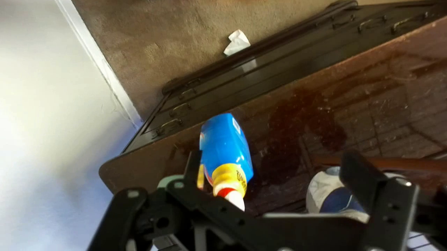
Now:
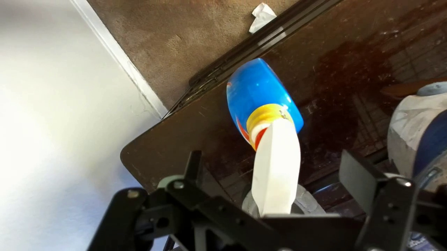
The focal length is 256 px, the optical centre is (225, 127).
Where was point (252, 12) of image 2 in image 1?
[228, 36]
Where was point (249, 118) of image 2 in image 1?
[214, 171]
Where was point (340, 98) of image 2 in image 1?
[285, 148]
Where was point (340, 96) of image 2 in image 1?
[285, 147]
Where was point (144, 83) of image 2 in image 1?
[116, 83]
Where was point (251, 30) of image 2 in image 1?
[226, 52]
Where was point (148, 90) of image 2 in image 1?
[120, 90]
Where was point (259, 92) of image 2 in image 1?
[223, 151]
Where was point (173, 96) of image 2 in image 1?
[144, 98]
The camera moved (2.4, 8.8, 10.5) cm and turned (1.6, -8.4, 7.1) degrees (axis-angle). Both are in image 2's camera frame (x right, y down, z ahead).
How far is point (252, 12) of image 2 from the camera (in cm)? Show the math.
Same point in image 1: (228, 36)
Lens distortion: small
Corrected for the turn = (228, 36) rotated by (-1.6, 8.4, -7.1) degrees = (255, 41)
Parallax in y = 41 - 12 = 29 px
Pixels from centre = 41 - 127 = -86 px
Depth = (focal length * move down - pixels from centre * move ahead) / parallax = (256 * 8.8 - (-86) * 10.5) / 29 = (2252.8 - (-903)) / 29 = 3155.8 / 29 = 108.8 cm
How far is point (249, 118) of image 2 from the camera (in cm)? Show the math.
Same point in image 1: (214, 171)
Lens distortion: small
Corrected for the turn = (214, 171) rotated by (-1.6, 8.4, -7.1) degrees = (258, 177)
Parallax in y = 177 - 118 = 59 px
Pixels from centre = 177 - 127 = 50 px
Depth = (focal length * move down - pixels from centre * move ahead) / parallax = (256 * 8.8 - 50 * 10.5) / 59 = (2252.8 - 525) / 59 = 1727.8 / 59 = 29.3 cm
